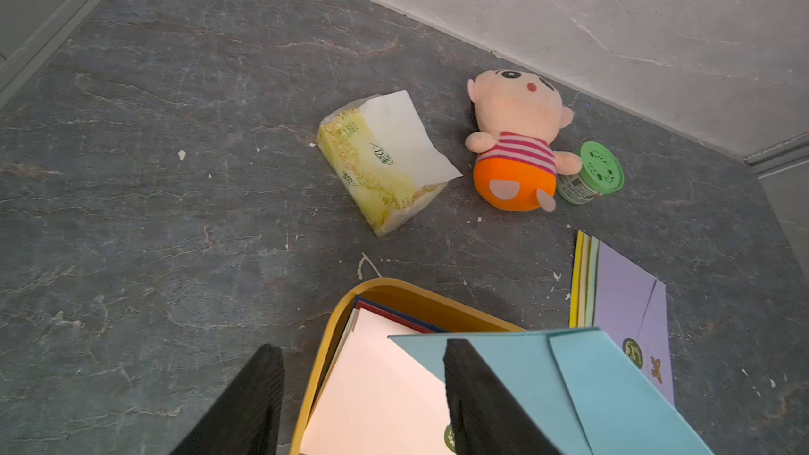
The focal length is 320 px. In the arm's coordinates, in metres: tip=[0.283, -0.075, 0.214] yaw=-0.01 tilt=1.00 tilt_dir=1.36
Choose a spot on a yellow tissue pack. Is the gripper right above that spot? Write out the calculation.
Yellow tissue pack: at (395, 173)
Going straight down, the gripper lands at: (293, 367)
Offset right in the picture: about 0.078 m
Offset up in the picture: about 0.160 m
Picture right, in the arm's axes = (cos(yaw), sin(yaw)) = (cos(-0.01), sin(-0.01)) = (1.000, -0.010)
Picture up, in the arm's axes = (-sin(yaw), cos(yaw)) = (0.010, 1.000)
Move = offset right * picture right + offset up * picture up = 0.078 * (1.000, -0.010) + 0.160 * (0.010, 1.000) = (0.080, 0.159) m
New position = tip + move = (0.283, -0.075) + (0.080, 0.159) = (0.363, 0.084) m
Distance to move = sqrt(0.080^2 + 0.159^2) = 0.178 m
Lined up (within 0.02 m)? 0.178 >= 0.02, so no
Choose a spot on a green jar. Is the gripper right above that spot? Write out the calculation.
Green jar: at (596, 181)
Going straight down, the gripper lands at: (293, 367)
Offset right in the picture: about 0.348 m
Offset up in the picture: about 0.190 m
Picture right, in the arm's axes = (cos(yaw), sin(yaw)) = (cos(-0.01), sin(-0.01)) = (1.000, -0.010)
Picture up, in the arm's axes = (-sin(yaw), cos(yaw)) = (0.010, 1.000)
Move = offset right * picture right + offset up * picture up = 0.348 * (1.000, -0.010) + 0.190 * (0.010, 1.000) = (0.350, 0.187) m
New position = tip + move = (0.283, -0.075) + (0.350, 0.187) = (0.633, 0.112) m
Distance to move = sqrt(0.350^2 + 0.187^2) = 0.397 m
Lined up (within 0.02 m)? 0.397 >= 0.02, so no
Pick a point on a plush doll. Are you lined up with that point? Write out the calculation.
Plush doll: at (523, 114)
Going straight down, the gripper lands at: (293, 367)
Offset right in the picture: about 0.229 m
Offset up in the picture: about 0.239 m
Picture right, in the arm's axes = (cos(yaw), sin(yaw)) = (cos(-0.01), sin(-0.01)) = (1.000, -0.010)
Picture up, in the arm's axes = (-sin(yaw), cos(yaw)) = (0.010, 1.000)
Move = offset right * picture right + offset up * picture up = 0.229 * (1.000, -0.010) + 0.239 * (0.010, 1.000) = (0.231, 0.237) m
New position = tip + move = (0.283, -0.075) + (0.231, 0.237) = (0.514, 0.162) m
Distance to move = sqrt(0.231^2 + 0.237^2) = 0.331 m
Lined up (within 0.02 m)? 0.331 >= 0.02, so no
